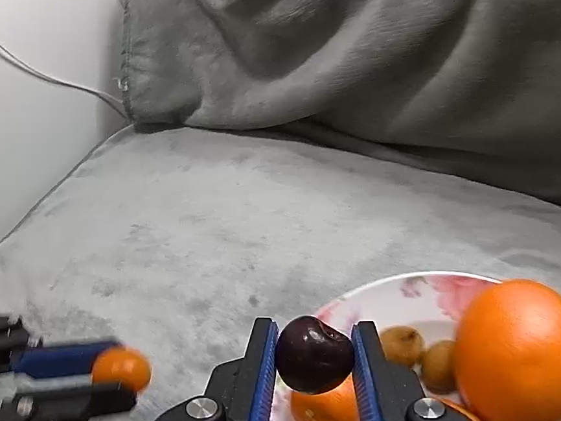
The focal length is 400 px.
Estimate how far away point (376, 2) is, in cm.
25.4
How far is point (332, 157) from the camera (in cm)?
35.8
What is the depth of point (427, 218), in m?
0.29
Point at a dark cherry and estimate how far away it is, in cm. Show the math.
Position in the image: (314, 354)
Opposite edges: (278, 338), (346, 379)
Size in the image = √((346 - 278)² + (379 - 338)²) = 79 px
Real size ≈ 2.4 cm
Distance from the camera = focal length · real size / size in the image = 400 · 2.4 / 79 = 12.2 cm
